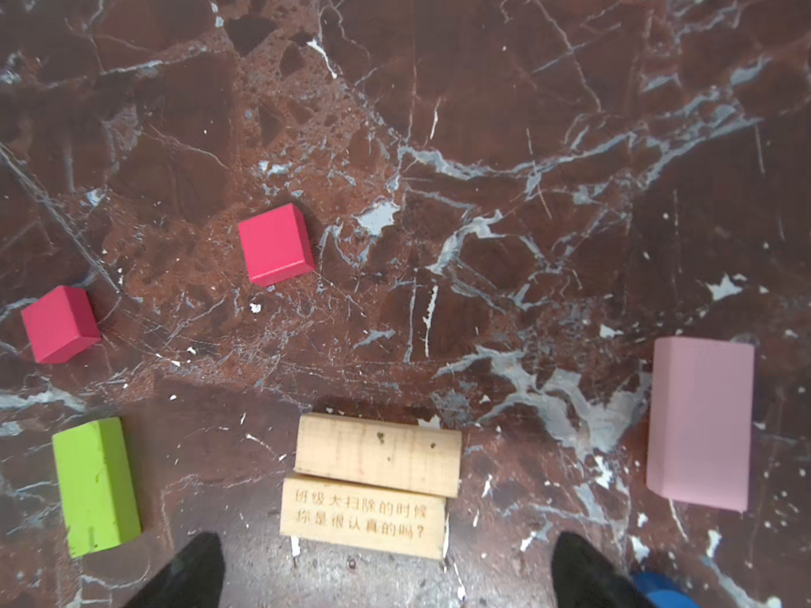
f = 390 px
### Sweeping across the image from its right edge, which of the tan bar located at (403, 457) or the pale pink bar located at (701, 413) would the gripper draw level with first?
The pale pink bar.

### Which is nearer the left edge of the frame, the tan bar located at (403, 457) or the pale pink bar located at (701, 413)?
The tan bar.

